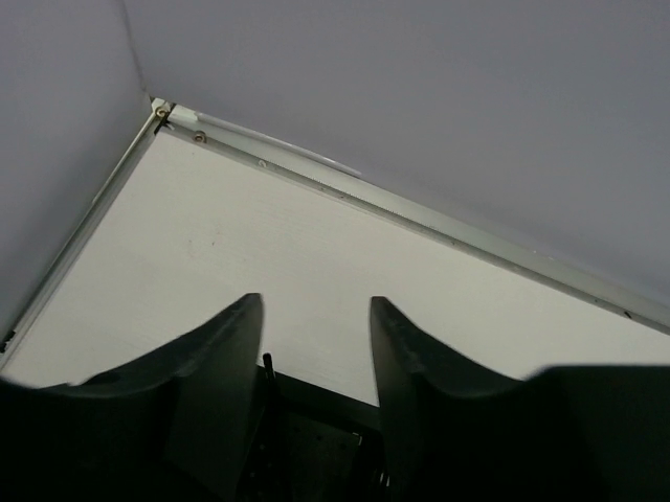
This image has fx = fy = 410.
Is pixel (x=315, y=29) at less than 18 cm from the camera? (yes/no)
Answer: No.
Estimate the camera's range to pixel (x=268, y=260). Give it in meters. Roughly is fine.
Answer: Looks like 0.34 m.
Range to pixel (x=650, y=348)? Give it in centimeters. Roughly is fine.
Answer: Looks like 38 cm.
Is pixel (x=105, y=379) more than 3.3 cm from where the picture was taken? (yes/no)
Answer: Yes.
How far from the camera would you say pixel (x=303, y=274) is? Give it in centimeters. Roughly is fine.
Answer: Close to 35 cm.
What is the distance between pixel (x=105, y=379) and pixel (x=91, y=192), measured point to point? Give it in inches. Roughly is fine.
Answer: roughly 13 in
